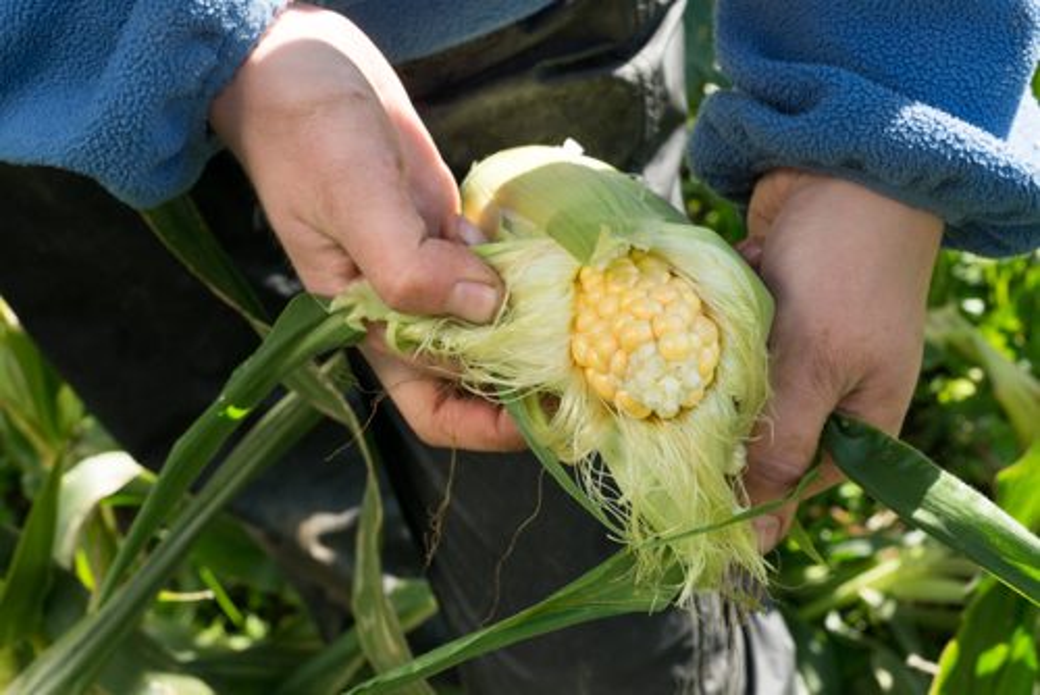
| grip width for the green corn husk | 3.4 in |
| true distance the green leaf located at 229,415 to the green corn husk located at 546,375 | 5.8 in |
